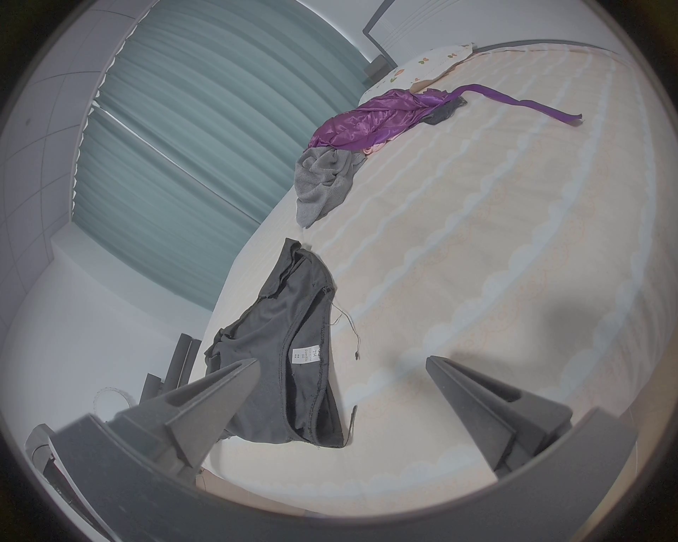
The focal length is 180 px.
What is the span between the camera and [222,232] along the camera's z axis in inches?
64.06

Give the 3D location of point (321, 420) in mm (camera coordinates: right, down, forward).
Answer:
(-15, 130, 133)

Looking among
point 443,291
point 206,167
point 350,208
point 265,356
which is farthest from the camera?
point 206,167

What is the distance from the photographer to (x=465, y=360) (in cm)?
9.7

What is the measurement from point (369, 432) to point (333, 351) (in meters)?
0.09

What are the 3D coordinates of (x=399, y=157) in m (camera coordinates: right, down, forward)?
(0.116, -0.216, 0.302)

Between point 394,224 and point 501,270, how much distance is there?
137 millimetres

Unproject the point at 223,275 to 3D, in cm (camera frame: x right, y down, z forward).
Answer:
(-135.0, 4.0, 193.9)

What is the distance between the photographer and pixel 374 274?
20.2 cm

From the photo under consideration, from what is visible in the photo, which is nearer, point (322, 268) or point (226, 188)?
point (322, 268)

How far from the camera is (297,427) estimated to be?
0.14m

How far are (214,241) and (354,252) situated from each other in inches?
76.88

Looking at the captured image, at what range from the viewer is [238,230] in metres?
1.65

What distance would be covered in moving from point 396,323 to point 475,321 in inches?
2.56

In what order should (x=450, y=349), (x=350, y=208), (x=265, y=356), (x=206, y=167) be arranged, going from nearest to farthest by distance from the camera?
(x=450, y=349) → (x=265, y=356) → (x=350, y=208) → (x=206, y=167)

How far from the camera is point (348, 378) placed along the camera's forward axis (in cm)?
15.7

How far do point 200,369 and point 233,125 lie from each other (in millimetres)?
1670

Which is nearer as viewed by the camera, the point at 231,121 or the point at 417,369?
the point at 417,369

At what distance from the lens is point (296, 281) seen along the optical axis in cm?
31.6

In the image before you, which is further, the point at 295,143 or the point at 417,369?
the point at 295,143

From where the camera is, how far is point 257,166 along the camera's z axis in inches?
52.81

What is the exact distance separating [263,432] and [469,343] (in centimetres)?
24.0

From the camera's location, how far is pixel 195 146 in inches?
43.18
